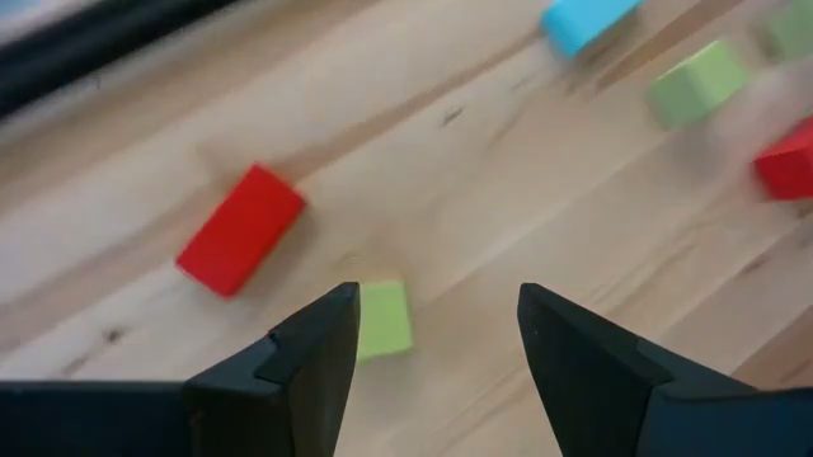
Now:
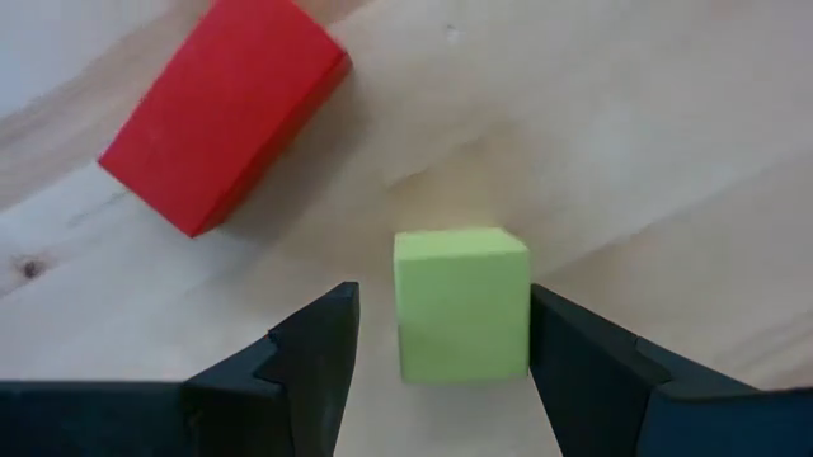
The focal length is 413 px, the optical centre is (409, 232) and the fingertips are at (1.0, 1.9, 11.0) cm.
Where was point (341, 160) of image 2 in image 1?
[304, 254]
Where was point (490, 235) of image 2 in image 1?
[391, 281]
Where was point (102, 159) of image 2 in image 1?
[178, 259]
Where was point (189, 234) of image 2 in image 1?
[224, 296]
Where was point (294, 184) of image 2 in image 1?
[277, 270]
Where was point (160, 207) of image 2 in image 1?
[210, 283]
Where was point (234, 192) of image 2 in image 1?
[247, 272]
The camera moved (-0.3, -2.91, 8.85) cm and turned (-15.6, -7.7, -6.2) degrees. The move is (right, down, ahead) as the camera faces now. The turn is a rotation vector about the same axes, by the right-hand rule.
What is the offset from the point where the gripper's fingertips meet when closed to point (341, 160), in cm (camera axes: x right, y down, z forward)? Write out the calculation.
Same point in image 1: (304, 254)
Lens distortion: small
Without the rotation = (304, 254) rotated by (15.6, 7.7, 6.2) degrees = (364, 132)
Parallax in y = 132 - 160 = -28 px
Pixels from centre = 132 - 232 = -100 px
Depth = (focal length × move down - pixels from centre × move ahead) / parallax = (413 × (-2.91) - (-100) × 8.85) / (-28) = (-1201.83 - (-885)) / (-28) = -316.83 / (-28) = 11.3 cm
Right of the camera = (x - centre x) × depth / focal length = (341 - 409) × 11.3 / 413 = -1.9 cm
Down from the camera = (y - centre y) × depth / focal length = (160 - 232) × 11.3 / 413 = -2.0 cm
From the fingertips = (right, down, depth) - fingertips = (-1.9, -2.0, 11.3) - (1.0, 1.9, 11.0) = (-2.9, -3.9, 0.3) cm
If I closed now, would that point be between the fingertips? no
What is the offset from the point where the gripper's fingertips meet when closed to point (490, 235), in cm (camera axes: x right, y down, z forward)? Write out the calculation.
Same point in image 1: (391, 281)
Lens distortion: small
Without the rotation = (391, 281) rotated by (15.6, 7.7, 6.2) degrees = (448, 169)
Parallax in y = 169 - 235 = -66 px
Pixels from centre = 169 - 232 = -63 px
Depth = (focal length × move down - pixels from centre × move ahead) / parallax = (413 × (-2.91) - (-63) × 8.85) / (-66) = (-1201.83 - (-557.55)) / (-66) = -644.28 / (-66) = 9.8 cm
Right of the camera = (x - centre x) × depth / focal length = (490 - 409) × 9.8 / 413 = 1.9 cm
Down from the camera = (y - centre y) × depth / focal length = (235 - 232) × 9.8 / 413 = 0.1 cm
From the fingertips = (right, down, depth) - fingertips = (1.9, 0.1, 9.8) - (1.0, 1.9, 11.0) = (0.9, -1.8, -1.2) cm
If I closed now, would that point be between the fingertips? no
